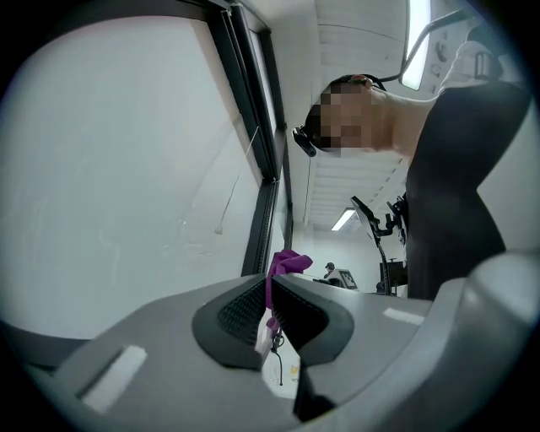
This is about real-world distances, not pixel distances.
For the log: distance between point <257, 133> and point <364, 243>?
I get 4667mm.
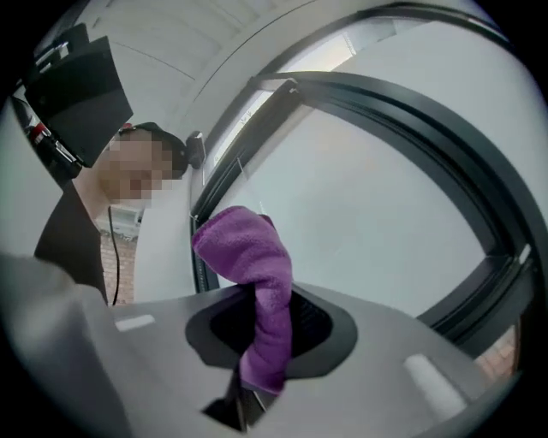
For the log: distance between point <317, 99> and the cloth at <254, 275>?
I get 628mm.
